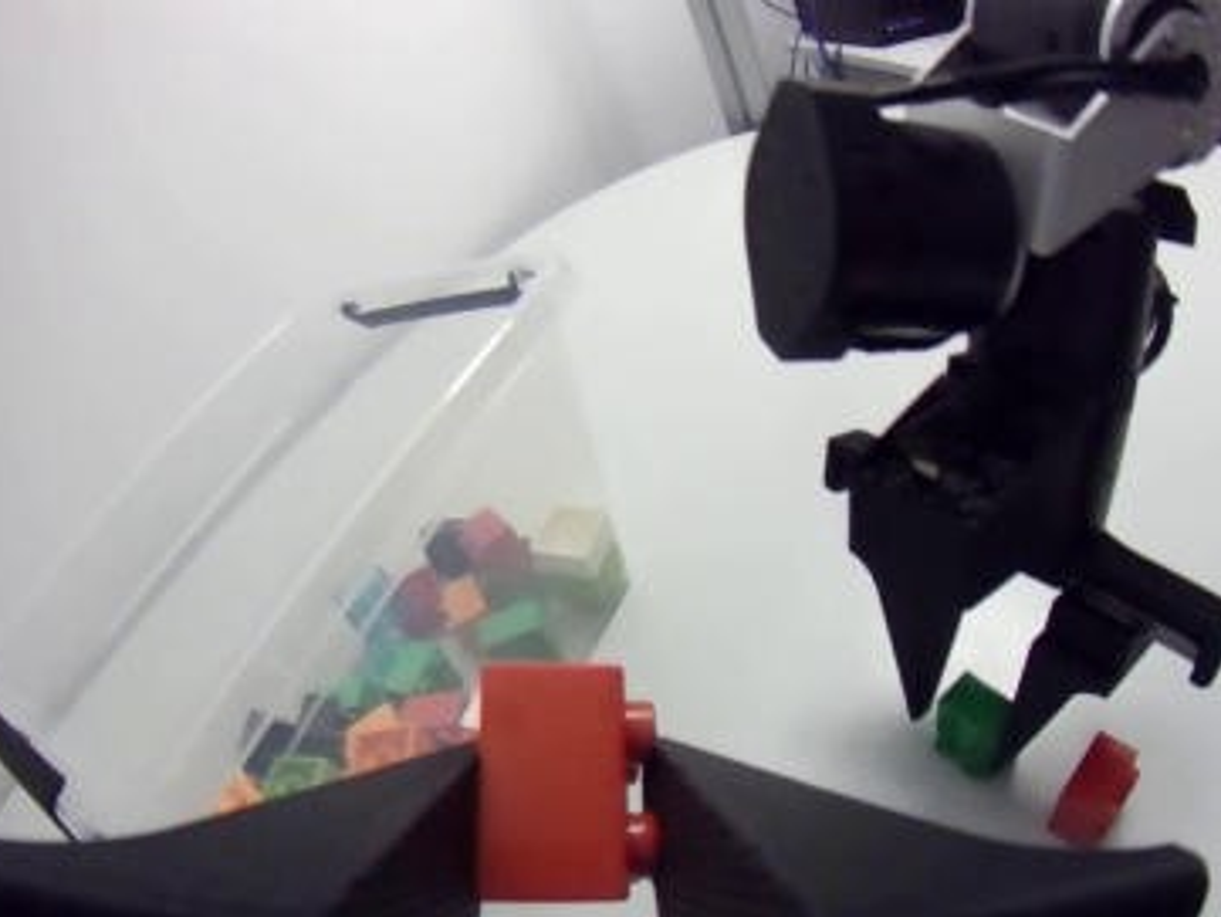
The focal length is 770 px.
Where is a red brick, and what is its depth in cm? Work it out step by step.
Pixel: (553, 786)
Opposite edges: (568, 664), (568, 901)
Apparent size = 901 - 664 = 237 px
Physical size: about 3.4 cm
Depth = focal length * physical size / apparent size = 770 * 3.4 / 237 = 11.0 cm
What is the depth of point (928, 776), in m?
0.273
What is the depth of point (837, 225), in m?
0.145
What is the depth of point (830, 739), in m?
0.303
